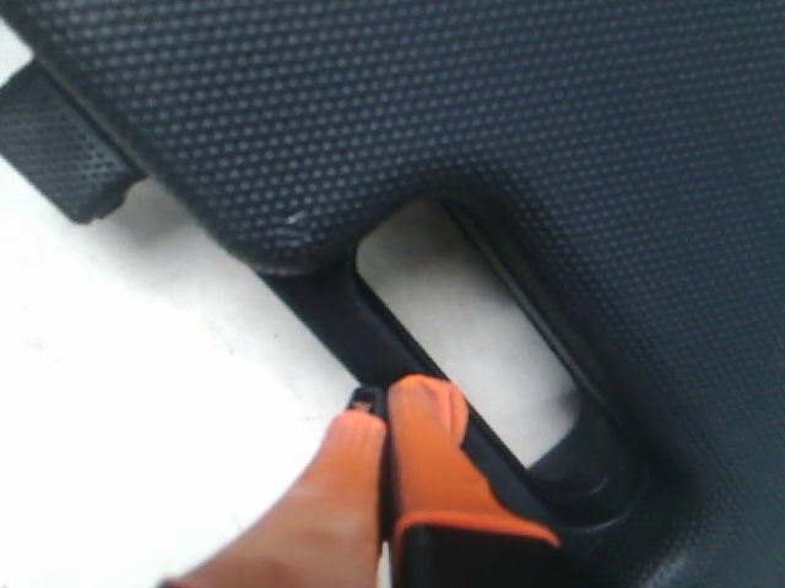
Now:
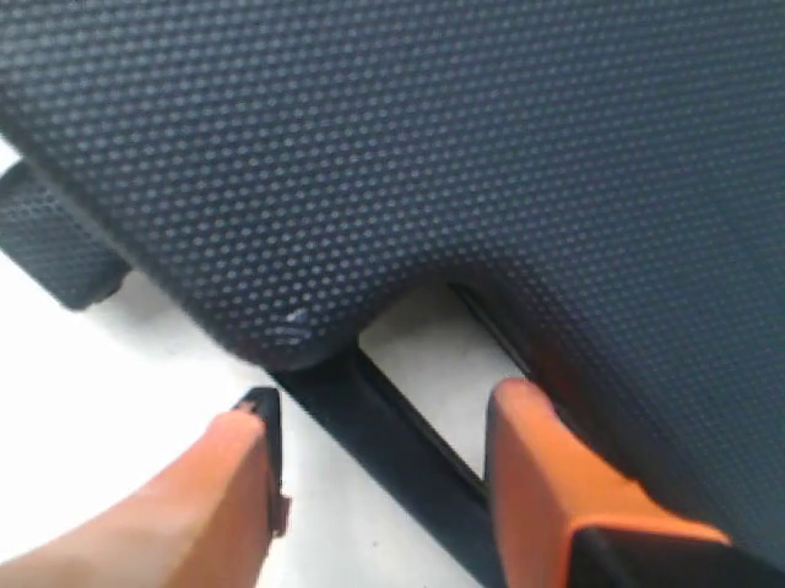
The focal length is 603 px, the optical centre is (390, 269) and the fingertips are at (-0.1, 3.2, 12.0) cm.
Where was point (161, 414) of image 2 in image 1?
[159, 335]
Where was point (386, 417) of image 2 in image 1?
[381, 335]
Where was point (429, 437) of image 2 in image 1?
[427, 363]
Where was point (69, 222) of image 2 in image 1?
[73, 132]
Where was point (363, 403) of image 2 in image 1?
[357, 316]
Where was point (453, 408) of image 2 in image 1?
[446, 342]
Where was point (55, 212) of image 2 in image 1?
[59, 121]
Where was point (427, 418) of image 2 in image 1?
[423, 347]
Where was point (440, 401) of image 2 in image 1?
[434, 334]
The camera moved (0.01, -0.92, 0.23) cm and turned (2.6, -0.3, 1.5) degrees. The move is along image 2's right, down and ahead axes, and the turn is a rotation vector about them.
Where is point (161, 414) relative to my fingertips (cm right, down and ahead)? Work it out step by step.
In image 1: (159, 335)
Lens distortion: small
Corrected for the turn = (159, 335) rotated by (-2.6, 0.3, -1.5) degrees = (163, 369)
Shift in y = 369 - 414 = -45 px
Pixels from centre = 369 - 269 = 100 px
Depth = (focal length × move down - pixels from centre × move ahead) / shift = (603 × (-0.92) - 100 × 0.23) / (-45) = (-554.76 - 23) / (-45) = -577.76 / (-45) = 12.8 cm
Right of the camera = (x - centre x) × depth / focal length = (161 - 390) × 12.8 / 603 = -4.9 cm
Down from the camera = (y - centre y) × depth / focal length = (414 - 269) × 12.8 / 603 = 3.1 cm
From the fingertips = (right, down, depth) - fingertips = (-4.9, 3.1, 12.8) - (-0.1, 3.2, 12.0) = (-4.8, -0.1, 0.8) cm
Is that point where the fingertips would close? maybe
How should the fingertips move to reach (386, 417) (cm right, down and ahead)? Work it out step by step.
In image 1: (381, 335)
Lens distortion: small
Corrected for the turn = (381, 335) rotated by (-2.6, 0.3, -1.5) degrees = (386, 363)
Shift in y = 363 - 417 = -54 px
Pixels from centre = 363 - 269 = 94 px
Depth = (focal length × move down - pixels from centre × move ahead) / shift = (603 × (-0.92) - 94 × 0.23) / (-54) = (-554.76 - 21.62) / (-54) = -576.38 / (-54) = 10.7 cm
Right of the camera = (x - centre x) × depth / focal length = (386 - 390) × 10.7 / 603 = -0.1 cm
Down from the camera = (y - centre y) × depth / focal length = (417 - 269) × 10.7 / 603 = 2.6 cm
From the fingertips = (right, down, depth) - fingertips = (-0.1, 2.6, 10.7) - (-0.1, 3.2, 12.0) = (0.0, -0.6, -1.3) cm
Is that point where the fingertips would close? yes
